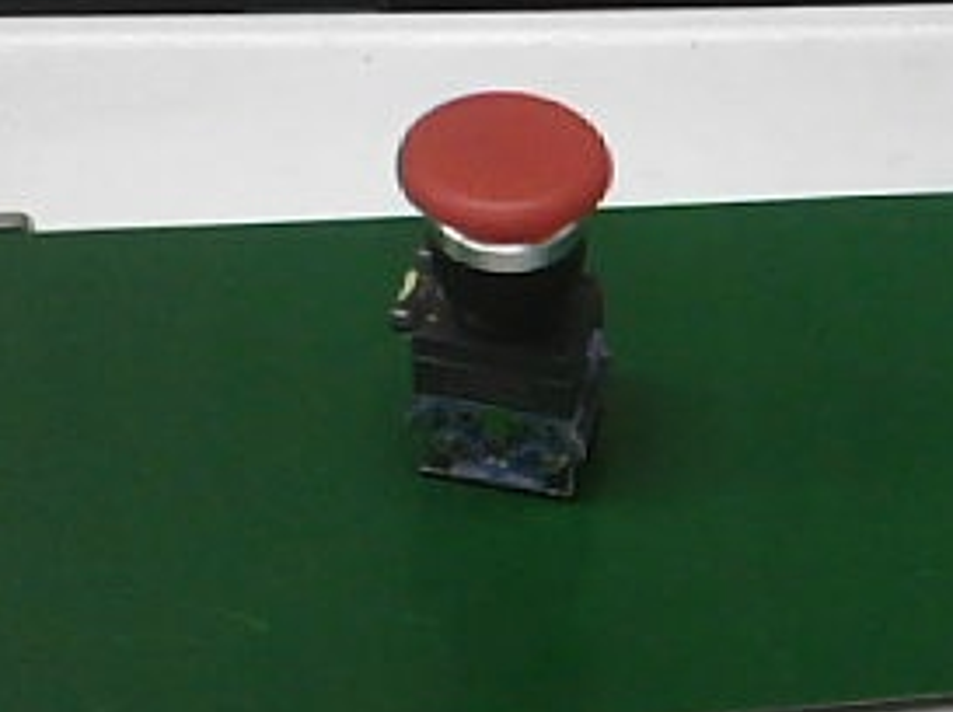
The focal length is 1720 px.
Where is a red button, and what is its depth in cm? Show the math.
Position in the image: (500, 162)
Opposite edges: (399, 167), (612, 167)
Span in pixels = 612 − 399 = 213 px
Real span ≈ 3.8 cm
Depth = focal length × real span ÷ span in pixels = 1720 × 3.8 ÷ 213 = 30.7 cm
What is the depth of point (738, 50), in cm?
59.2
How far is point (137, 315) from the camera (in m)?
0.383
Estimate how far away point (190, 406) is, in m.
0.366
